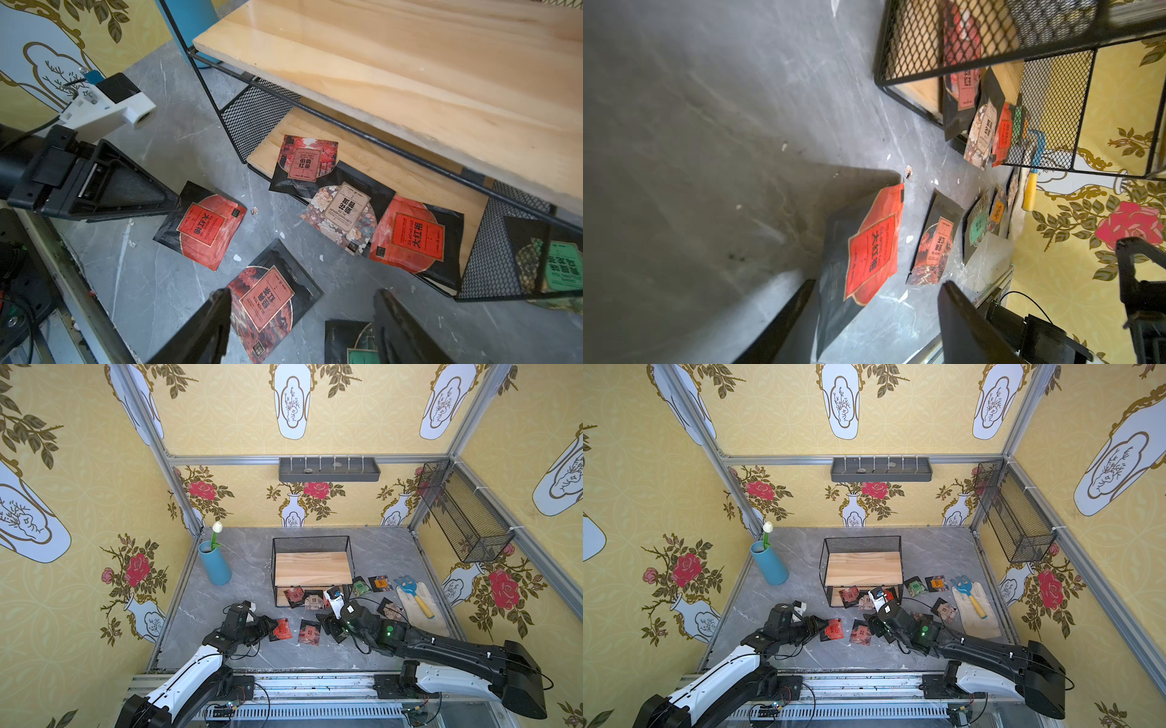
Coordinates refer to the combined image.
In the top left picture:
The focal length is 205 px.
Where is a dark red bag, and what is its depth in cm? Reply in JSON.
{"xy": [271, 299], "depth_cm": 22.5}
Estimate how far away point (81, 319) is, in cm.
23.1
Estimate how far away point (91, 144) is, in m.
0.18
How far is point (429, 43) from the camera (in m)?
0.14
